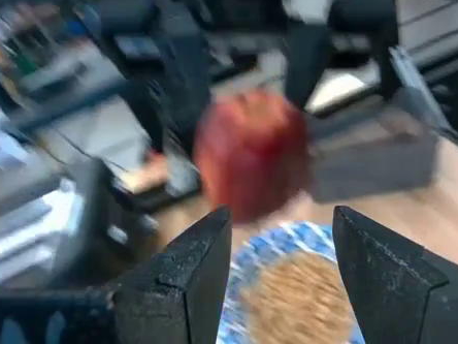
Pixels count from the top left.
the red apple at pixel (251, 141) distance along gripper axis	5 centimetres.
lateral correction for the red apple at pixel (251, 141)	Left.
